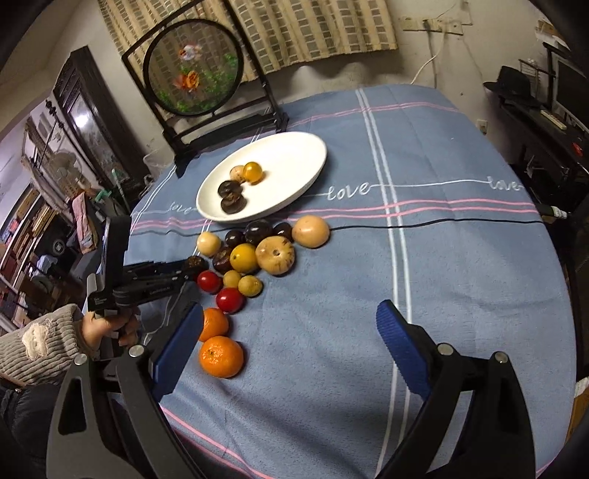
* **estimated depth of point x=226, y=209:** 36.4 cm
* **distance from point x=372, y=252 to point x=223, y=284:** 19.7 cm
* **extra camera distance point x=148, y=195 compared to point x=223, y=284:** 30.7 cm
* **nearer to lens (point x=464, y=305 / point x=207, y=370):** point x=464, y=305
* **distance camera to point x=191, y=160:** 62.6 cm
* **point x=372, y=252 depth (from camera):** 24.6 cm
